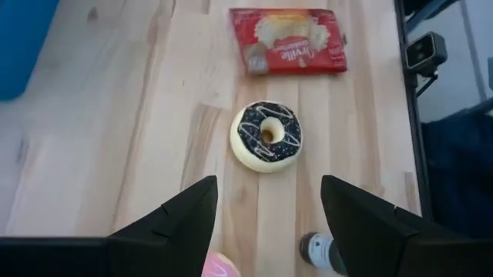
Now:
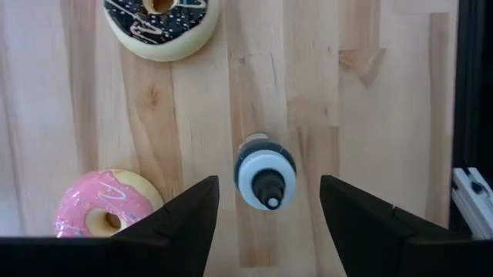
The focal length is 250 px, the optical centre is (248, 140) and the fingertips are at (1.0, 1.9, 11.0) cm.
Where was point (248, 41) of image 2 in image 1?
[309, 172]
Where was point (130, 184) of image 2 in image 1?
[228, 264]
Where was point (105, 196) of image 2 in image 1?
[213, 273]
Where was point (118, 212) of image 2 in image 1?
out of view
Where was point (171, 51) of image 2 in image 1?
[274, 167]
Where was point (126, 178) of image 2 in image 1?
[224, 259]
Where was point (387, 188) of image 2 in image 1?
out of view
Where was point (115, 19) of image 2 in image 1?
[245, 141]
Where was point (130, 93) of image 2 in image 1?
[226, 188]
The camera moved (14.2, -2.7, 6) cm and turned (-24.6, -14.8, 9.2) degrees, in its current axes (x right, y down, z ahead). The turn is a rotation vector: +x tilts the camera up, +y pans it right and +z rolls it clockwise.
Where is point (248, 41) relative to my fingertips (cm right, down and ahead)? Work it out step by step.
Match in image 1: (309, 172)
Lens distortion: small
Corrected for the turn = (309, 172) rotated by (24.6, 14.8, -9.2) degrees = (386, 41)
Shift in x = 386 - 248 = 138 px
Pixels from centre = 386 - 248 = 138 px
Depth = (focal length × move right - pixels from centre × move ahead) / shift = (250 × 14.2 - 138 × 6) / 138 = (3550 - 828) / 138 = 2722 / 138 = 19.7 cm
Right of the camera = (x - centre x) × depth / focal length = (248 - 248) × 19.7 / 250 = 0.0 cm
Down from the camera = (y - centre y) × depth / focal length = (41 - 140) × 19.7 / 250 = -7.8 cm
Offset = (right, down, depth) - fingertips = (0.0, -7.8, 19.7) - (1.0, 1.9, 11.0) = (-1.0, -9.7, 8.7) cm
Between the fingers? no
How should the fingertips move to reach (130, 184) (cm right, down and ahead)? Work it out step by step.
Match in image 1: (228, 264)
Lens distortion: small
Corrected for the turn = (228, 264) rotated by (24.6, 14.8, -9.2) degrees = (303, 145)
Shift in x = 303 - 130 = 173 px
Pixels from centre = 303 - 248 = 55 px
Depth = (focal length × move right - pixels from centre × move ahead) / shift = (250 × 14.2 - 55 × 6) / 173 = (3550 - 330) / 173 = 3220 / 173 = 18.6 cm
Right of the camera = (x - centre x) × depth / focal length = (130 - 248) × 18.6 / 250 = -8.8 cm
Down from the camera = (y - centre y) × depth / focal length = (184 - 140) × 18.6 / 250 = 3.3 cm
Offset = (right, down, depth) - fingertips = (-8.8, 3.3, 18.6) - (1.0, 1.9, 11.0) = (-9.8, 1.4, 7.6) cm
Between the fingers? no
